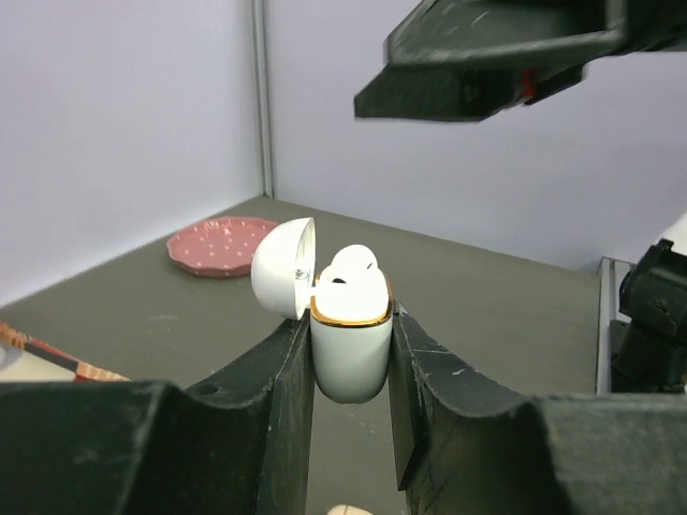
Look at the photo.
**Camera-to-point (453, 475) range? (Unit: centimeters) Digits only.**
5.8

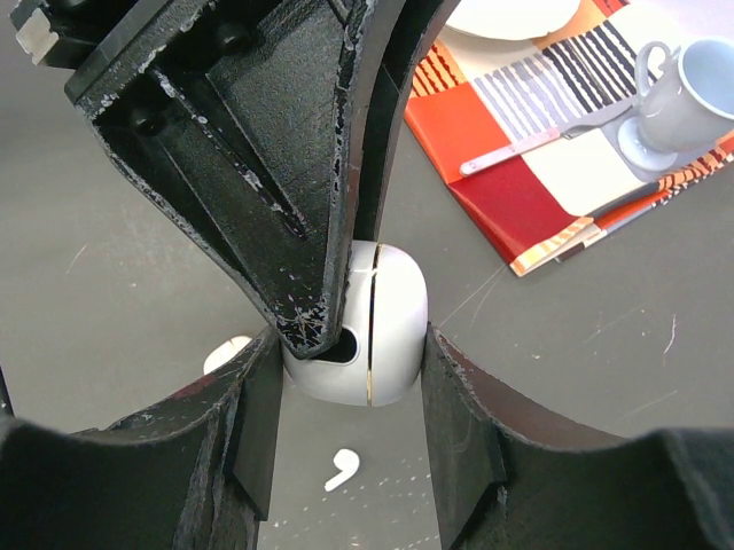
**Camera-to-point (76, 195) range? (Unit: centimeters) Digits only.**
36.6

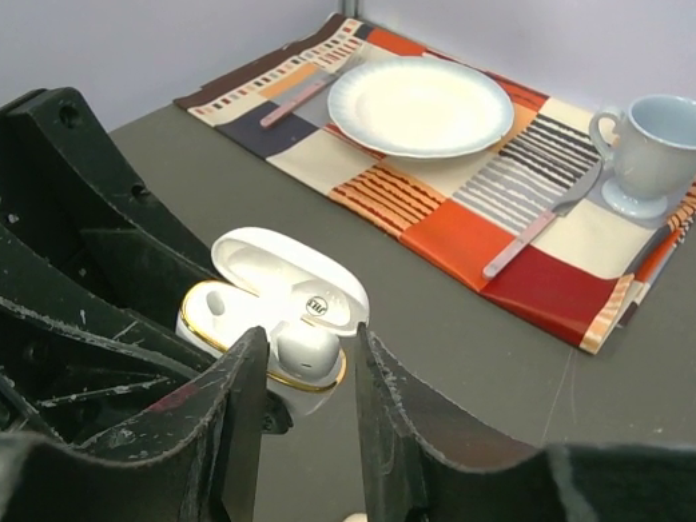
**Camera-to-point (222, 112) range? (Unit: centimeters) Digits only.**
64.9

